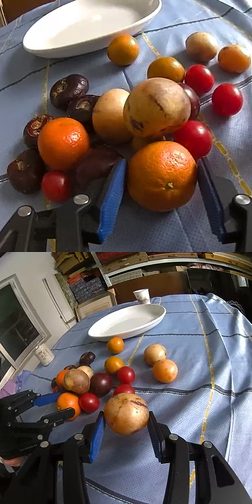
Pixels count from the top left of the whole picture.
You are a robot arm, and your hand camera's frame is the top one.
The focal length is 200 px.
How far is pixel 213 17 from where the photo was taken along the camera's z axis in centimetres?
29.5

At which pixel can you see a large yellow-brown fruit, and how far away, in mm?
(157, 107), 111 mm

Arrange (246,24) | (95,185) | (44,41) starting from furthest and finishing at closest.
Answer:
(44,41), (246,24), (95,185)

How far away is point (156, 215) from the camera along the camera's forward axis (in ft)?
0.42

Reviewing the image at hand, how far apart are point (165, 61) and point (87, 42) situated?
10.8 cm

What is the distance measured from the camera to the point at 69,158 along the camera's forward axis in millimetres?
144

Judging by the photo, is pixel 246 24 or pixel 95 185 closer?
pixel 95 185

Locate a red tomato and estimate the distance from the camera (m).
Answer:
(193, 138), 0.133 m

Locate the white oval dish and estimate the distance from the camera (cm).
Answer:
(92, 24), 33.5 cm

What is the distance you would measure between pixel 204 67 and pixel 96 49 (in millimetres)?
148

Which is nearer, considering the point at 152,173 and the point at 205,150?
the point at 152,173

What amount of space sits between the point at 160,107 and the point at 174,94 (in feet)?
0.04

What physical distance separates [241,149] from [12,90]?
31.1 cm

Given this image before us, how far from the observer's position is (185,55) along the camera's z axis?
235 mm

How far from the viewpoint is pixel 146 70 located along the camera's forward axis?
229 mm

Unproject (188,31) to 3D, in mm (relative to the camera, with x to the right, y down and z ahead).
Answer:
(94, -150, 271)

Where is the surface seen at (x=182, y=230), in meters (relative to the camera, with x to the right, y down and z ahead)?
(0.035, 0.073, 0.117)

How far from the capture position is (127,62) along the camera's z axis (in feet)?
0.76

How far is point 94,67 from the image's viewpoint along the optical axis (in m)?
0.25

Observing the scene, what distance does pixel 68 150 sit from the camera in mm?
144
